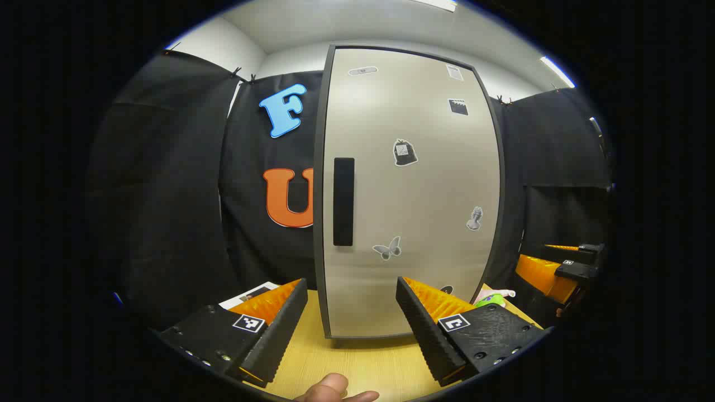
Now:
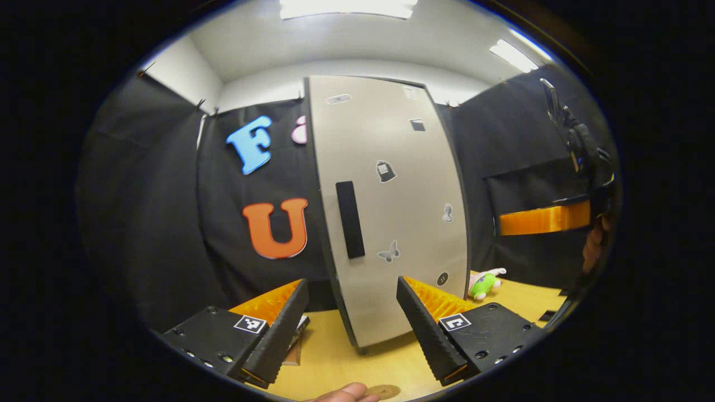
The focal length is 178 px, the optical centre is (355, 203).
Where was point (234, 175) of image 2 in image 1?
[262, 137]
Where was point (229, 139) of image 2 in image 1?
[262, 104]
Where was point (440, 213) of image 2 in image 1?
[465, 216]
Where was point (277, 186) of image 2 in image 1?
[302, 153]
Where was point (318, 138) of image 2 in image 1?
[331, 108]
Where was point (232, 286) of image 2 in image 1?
[238, 248]
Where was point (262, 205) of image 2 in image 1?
[284, 170]
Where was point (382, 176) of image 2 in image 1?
[399, 158]
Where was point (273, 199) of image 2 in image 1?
[296, 165]
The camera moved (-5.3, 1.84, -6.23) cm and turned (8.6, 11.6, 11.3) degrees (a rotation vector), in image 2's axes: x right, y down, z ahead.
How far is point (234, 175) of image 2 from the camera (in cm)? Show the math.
Same point in image 1: (262, 137)
Lens distortion: too large to triangulate
Estimated depth ≈ 72.0 cm
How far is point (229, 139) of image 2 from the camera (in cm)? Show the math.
Same point in image 1: (262, 104)
Lens distortion: too large to triangulate
Estimated depth ≈ 72.5 cm
